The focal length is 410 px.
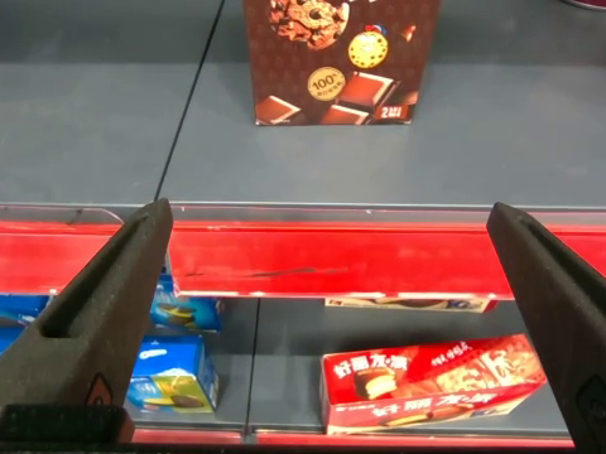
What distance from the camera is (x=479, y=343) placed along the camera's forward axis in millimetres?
447

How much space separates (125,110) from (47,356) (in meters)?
0.209

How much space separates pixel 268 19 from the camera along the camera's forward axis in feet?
0.615

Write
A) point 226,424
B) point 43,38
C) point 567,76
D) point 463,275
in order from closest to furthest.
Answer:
point 463,275
point 567,76
point 43,38
point 226,424

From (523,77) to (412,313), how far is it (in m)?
0.390

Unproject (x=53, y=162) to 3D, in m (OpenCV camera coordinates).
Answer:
(-0.134, -0.035, 0.221)

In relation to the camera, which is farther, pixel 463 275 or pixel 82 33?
pixel 82 33

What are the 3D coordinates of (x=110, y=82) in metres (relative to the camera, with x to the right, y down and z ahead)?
(-0.125, -0.094, 0.267)

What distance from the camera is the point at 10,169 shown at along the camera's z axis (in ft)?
0.714

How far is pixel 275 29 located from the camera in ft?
0.627

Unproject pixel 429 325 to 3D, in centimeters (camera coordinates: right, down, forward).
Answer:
(17.6, 13.8, 57.1)

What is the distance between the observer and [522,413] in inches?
19.54

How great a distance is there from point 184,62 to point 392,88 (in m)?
0.147

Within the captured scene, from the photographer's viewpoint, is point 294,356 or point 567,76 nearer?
point 567,76

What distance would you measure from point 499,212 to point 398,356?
35.6cm

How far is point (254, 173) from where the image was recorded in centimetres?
21.1

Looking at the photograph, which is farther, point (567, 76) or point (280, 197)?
point (567, 76)

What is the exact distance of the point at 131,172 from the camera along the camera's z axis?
0.703 feet

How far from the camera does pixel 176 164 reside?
0.711 ft

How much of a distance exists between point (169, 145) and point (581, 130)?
22.9cm

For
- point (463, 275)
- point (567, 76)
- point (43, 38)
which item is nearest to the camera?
point (463, 275)

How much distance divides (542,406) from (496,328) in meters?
0.107

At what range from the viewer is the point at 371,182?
20.4 centimetres
